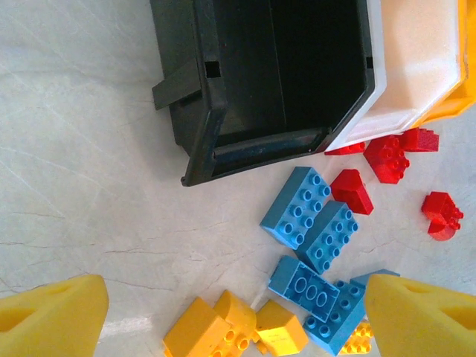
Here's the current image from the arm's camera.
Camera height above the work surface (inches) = 7.6
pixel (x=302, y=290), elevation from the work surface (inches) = 0.9
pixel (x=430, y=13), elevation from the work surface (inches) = 2.4
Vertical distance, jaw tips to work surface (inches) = 4.6
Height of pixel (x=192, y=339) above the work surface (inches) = 1.0
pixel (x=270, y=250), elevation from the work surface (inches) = 0.0
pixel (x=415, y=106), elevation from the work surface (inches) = 1.9
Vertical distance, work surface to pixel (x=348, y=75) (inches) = 2.6
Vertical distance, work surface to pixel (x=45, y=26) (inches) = 0.0
